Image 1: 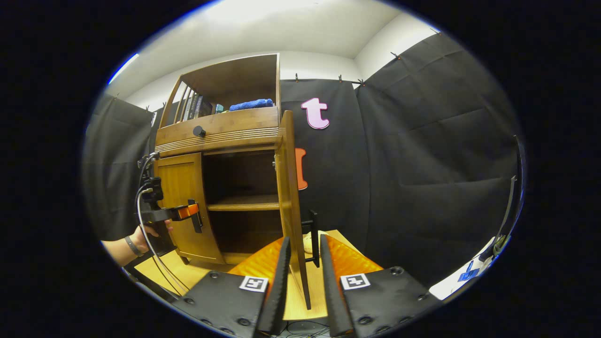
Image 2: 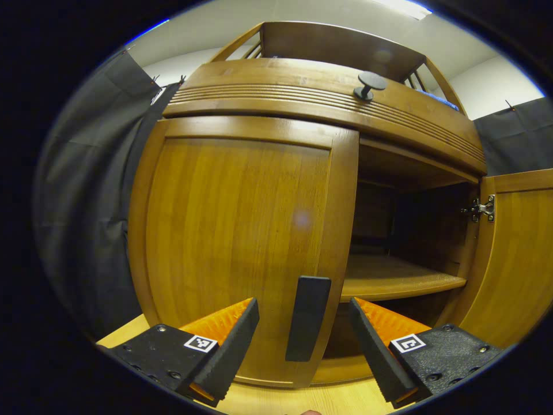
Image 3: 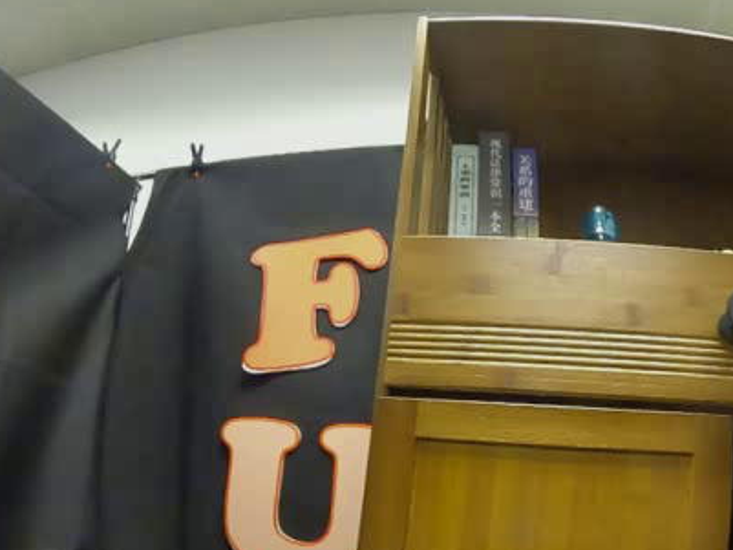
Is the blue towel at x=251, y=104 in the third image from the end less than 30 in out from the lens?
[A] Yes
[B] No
[A]
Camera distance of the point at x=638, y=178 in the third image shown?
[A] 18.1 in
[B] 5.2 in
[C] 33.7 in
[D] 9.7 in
[C]
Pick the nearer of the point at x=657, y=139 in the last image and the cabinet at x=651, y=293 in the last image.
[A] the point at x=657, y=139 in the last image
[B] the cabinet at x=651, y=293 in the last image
[B]
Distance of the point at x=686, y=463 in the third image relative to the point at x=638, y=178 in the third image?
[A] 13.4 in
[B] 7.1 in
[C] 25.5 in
[C]
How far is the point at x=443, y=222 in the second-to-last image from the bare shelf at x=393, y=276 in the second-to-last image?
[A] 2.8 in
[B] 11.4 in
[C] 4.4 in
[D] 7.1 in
[D]
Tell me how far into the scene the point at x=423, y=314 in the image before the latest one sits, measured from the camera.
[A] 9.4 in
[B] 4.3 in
[A]
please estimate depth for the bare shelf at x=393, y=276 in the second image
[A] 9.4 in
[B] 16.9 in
[A]
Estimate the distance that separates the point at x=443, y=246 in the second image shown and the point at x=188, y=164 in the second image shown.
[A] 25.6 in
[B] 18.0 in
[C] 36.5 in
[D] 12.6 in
[B]
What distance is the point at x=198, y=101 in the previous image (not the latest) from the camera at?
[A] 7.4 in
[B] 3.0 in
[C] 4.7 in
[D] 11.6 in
[A]
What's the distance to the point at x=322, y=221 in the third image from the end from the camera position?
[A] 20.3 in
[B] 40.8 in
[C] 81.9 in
[B]
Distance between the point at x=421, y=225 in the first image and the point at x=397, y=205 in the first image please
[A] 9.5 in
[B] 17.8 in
[A]
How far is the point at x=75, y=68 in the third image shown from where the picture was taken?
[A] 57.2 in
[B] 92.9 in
[B]
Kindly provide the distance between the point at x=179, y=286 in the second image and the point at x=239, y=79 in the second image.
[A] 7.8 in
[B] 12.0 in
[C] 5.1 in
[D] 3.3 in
[B]
